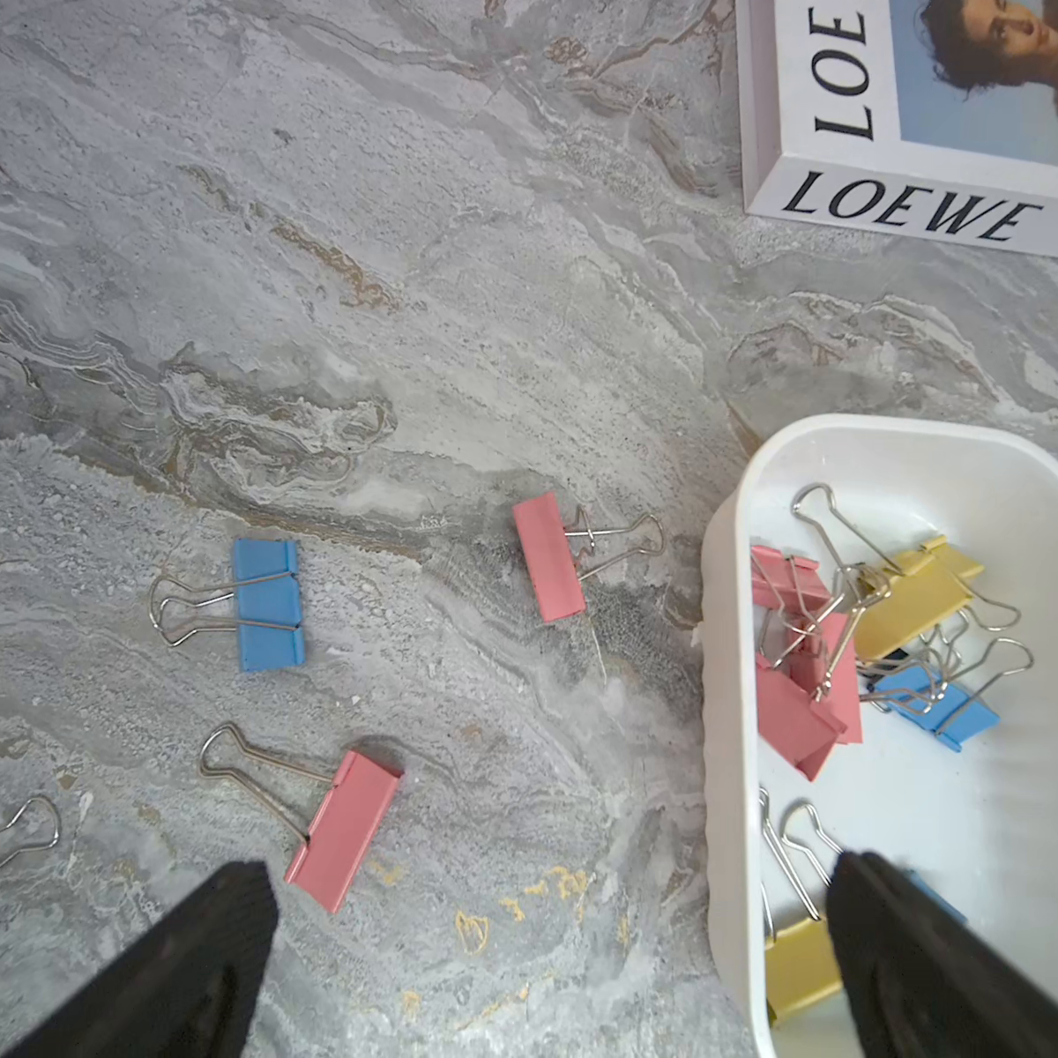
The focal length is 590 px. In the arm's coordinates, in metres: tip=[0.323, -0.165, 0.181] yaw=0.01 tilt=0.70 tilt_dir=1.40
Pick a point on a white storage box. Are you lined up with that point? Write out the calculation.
White storage box: pixel (725, 732)
Where the gripper would land if it went straight down: (494, 755)
Error right in the image ~ 0.085 m
Error up in the image ~ 0.010 m
Image right, in the arm's axes = (cos(yaw), sin(yaw)) = (cos(0.01), sin(0.01)) = (1.000, 0.010)
Image up, in the arm's axes = (-sin(yaw), cos(yaw)) = (-0.010, 1.000)
Move = error right * image right + error up * image up = 0.085 * (1.000, 0.010) + 0.010 * (-0.010, 1.000) = (0.085, 0.011) m
Target = tip + move = (0.323, -0.165) + (0.085, 0.011) = (0.408, -0.154) m
Distance to move = sqrt(0.085**2 + 0.011**2) = 0.086 m
Lined up (within 0.02 m)? 0.086 >= 0.02, so no
